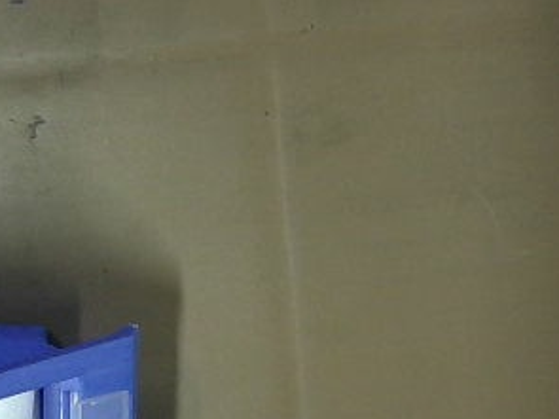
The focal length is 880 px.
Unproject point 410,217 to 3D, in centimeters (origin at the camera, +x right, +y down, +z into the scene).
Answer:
(6.8, 0.4, 45.9)

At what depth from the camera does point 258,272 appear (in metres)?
0.461

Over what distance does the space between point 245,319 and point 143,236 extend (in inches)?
2.77

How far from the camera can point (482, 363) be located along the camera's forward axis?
18.88 inches

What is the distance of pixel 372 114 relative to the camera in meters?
0.446

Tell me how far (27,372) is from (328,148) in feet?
0.601

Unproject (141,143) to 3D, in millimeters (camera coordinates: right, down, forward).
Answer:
(-70, -34, 443)

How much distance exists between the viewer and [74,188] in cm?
44.6

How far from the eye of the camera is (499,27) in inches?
17.33

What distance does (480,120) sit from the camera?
0.450 metres

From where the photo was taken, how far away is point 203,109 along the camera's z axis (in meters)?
0.441

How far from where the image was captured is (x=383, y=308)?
1.540ft

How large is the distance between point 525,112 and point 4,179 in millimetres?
268

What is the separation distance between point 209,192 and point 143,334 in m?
0.085

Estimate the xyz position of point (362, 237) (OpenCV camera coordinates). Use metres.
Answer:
(0.044, 0.015, 0.460)

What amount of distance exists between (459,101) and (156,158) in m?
0.157

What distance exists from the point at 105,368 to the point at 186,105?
13.6 cm

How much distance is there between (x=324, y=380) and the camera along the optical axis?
0.476 m
